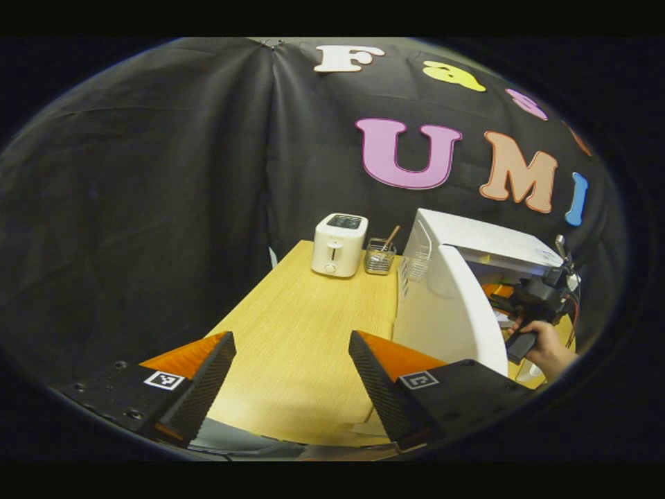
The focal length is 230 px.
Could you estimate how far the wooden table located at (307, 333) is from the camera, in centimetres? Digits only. 39
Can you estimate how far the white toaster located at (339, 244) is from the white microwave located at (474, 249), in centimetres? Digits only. 32
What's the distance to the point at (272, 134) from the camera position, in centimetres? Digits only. 63
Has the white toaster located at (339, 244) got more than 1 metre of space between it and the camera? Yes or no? no
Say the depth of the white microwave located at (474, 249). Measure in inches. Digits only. 12
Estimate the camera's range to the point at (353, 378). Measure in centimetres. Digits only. 31
